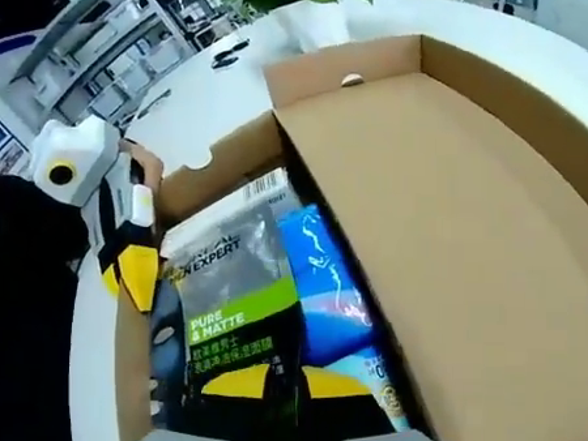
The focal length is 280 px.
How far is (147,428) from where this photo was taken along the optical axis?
0.114 m

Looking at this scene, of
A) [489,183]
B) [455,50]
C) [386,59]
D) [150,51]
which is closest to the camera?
[489,183]

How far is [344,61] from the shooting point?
20.4cm

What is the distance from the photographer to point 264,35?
0.851 meters

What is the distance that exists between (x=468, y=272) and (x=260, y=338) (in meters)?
0.102

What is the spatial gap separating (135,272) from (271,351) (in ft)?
0.394

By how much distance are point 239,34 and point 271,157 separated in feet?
4.272

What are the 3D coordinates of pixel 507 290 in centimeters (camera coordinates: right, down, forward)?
(8.5, 2.5, 8.2)

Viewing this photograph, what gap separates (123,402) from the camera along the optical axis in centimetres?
11.3

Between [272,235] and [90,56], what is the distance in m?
2.910

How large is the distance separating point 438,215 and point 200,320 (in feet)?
0.465

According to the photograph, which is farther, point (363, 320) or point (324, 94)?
point (324, 94)

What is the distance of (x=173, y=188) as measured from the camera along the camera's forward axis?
0.231 m

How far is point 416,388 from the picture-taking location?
0.072 m

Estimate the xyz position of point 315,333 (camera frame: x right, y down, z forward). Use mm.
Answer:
(11, 55, 128)

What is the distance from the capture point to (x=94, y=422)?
0.651ft

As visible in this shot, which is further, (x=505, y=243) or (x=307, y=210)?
(x=307, y=210)

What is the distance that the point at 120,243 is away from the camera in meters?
0.180

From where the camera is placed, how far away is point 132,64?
66.30 inches

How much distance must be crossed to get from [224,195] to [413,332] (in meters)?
0.206

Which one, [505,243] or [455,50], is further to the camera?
[455,50]

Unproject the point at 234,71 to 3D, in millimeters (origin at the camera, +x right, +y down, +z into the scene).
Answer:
(-155, -418, 671)

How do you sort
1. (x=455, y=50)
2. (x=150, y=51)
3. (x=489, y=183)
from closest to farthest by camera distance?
(x=489, y=183)
(x=455, y=50)
(x=150, y=51)
